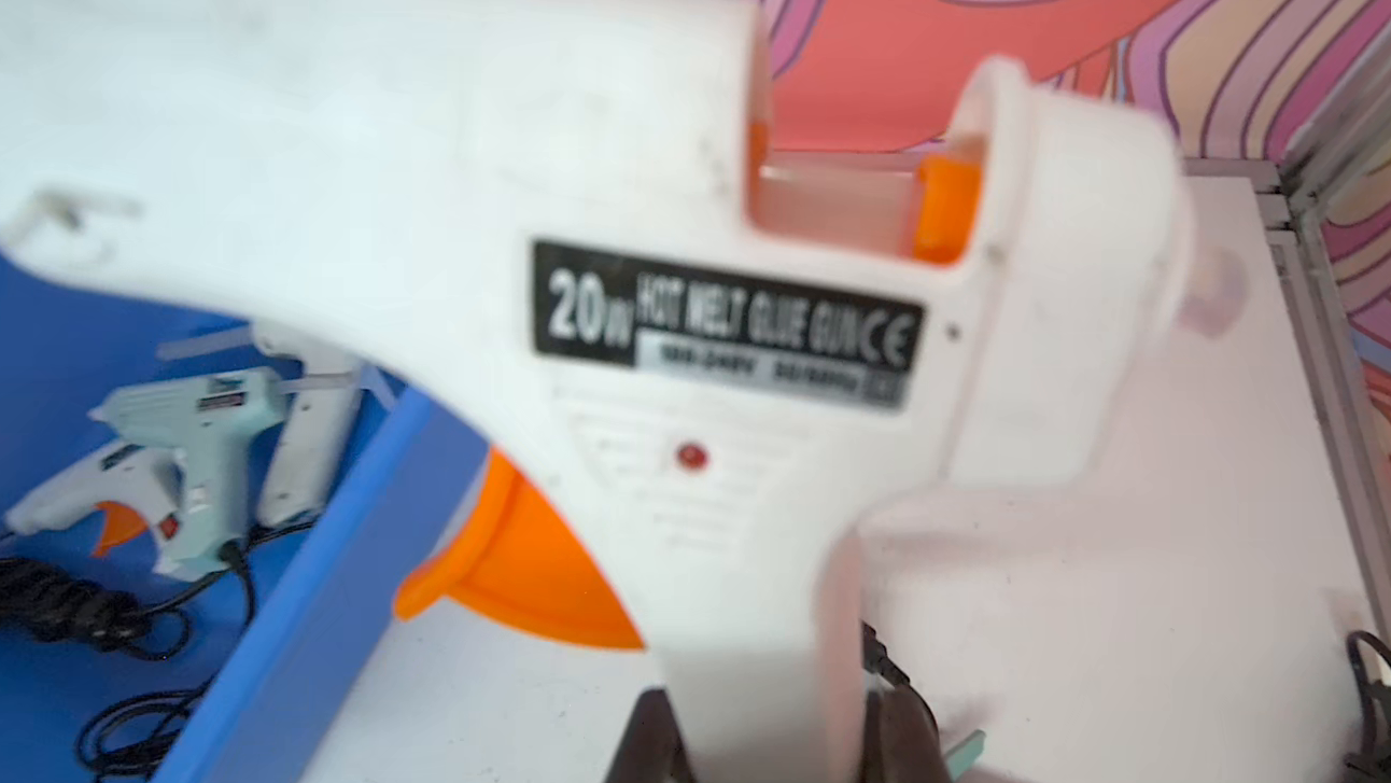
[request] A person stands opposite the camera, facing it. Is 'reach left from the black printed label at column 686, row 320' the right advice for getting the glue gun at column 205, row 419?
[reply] no
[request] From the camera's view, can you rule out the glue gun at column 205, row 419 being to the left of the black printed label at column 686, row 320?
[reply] no
